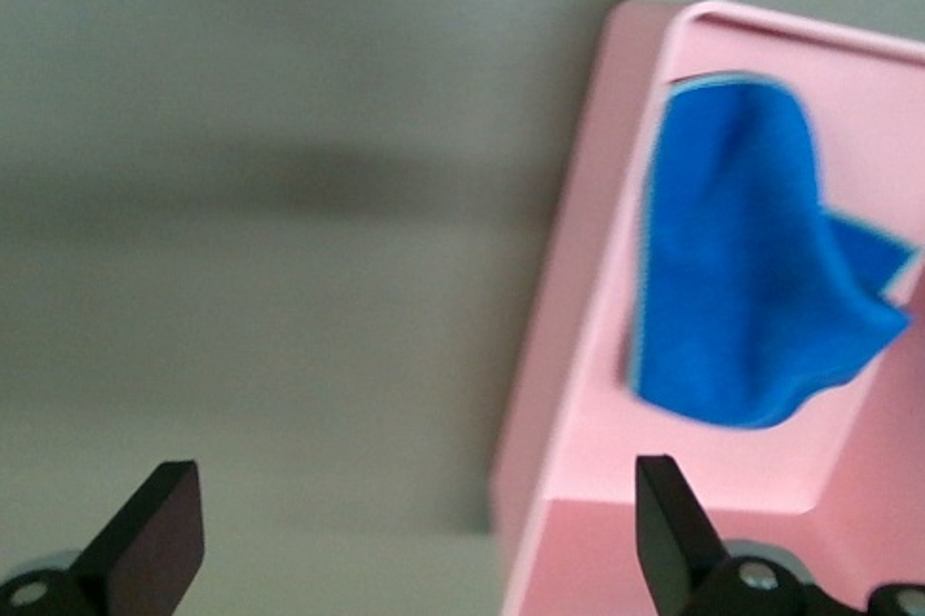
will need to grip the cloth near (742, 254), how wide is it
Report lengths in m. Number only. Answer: 0.151
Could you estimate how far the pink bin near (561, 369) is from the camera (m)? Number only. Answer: 0.335
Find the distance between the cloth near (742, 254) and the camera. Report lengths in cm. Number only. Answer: 38.8
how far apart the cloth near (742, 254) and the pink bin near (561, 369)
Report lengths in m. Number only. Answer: 0.125
